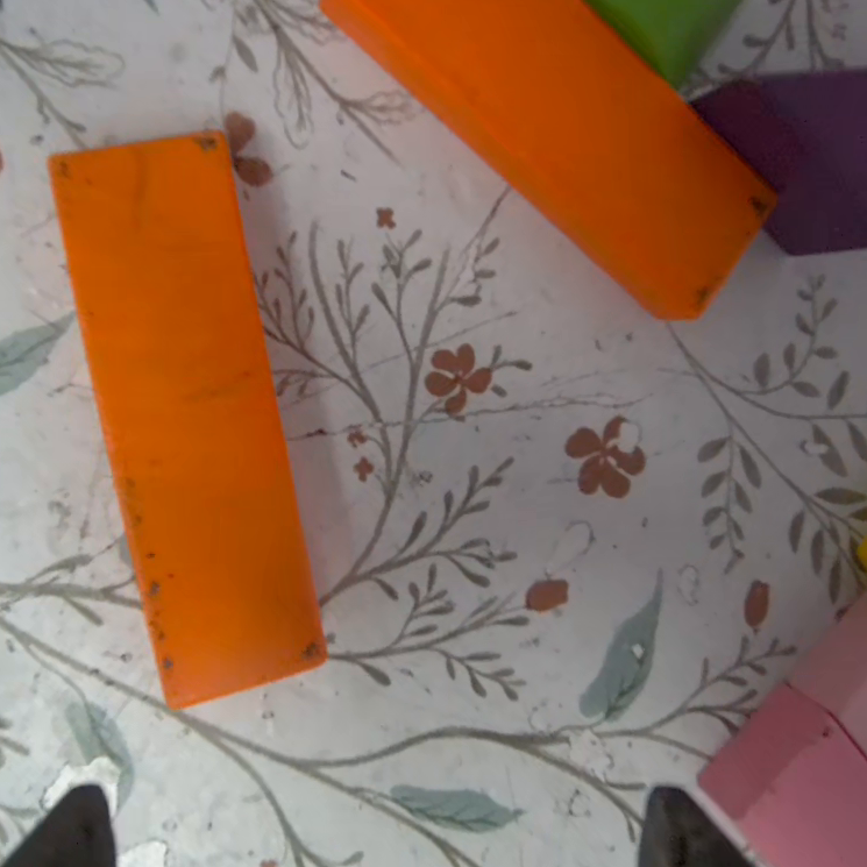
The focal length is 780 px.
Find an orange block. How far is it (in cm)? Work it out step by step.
Position in the image: (185, 421)
Edge pixels: (103, 434), (275, 401)
Size in pixels = sqrt((275 - 103)**2 + (434 - 401)**2) = 175 px
True size ~ 2.9 cm
Depth = focal length * true size / size in pixels = 780 * 2.9 / 175 = 12.9 cm
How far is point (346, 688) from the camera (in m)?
0.16
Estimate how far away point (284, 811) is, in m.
0.15
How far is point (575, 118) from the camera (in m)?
0.14
